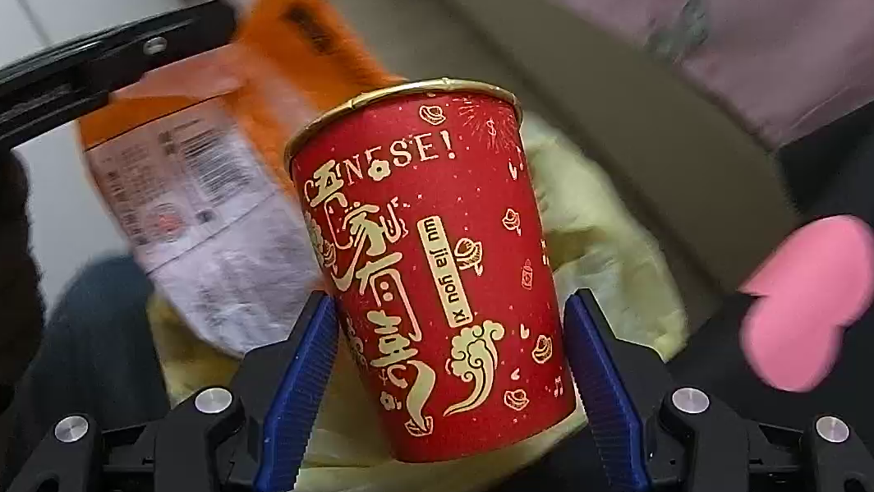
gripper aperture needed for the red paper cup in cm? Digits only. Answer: 5.1
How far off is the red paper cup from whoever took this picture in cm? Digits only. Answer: 11.0
